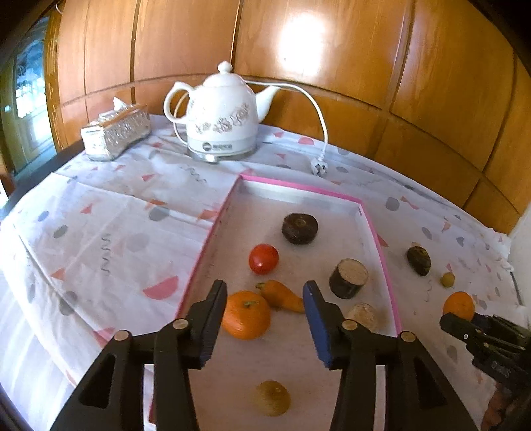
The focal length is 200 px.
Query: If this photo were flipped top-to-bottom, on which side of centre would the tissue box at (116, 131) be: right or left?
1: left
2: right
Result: 1
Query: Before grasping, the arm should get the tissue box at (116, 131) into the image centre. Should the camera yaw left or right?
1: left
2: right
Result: 1
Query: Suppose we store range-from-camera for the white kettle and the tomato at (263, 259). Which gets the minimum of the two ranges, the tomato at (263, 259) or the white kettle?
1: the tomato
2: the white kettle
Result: 1
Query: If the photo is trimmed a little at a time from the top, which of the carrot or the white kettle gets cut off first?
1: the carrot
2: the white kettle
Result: 2
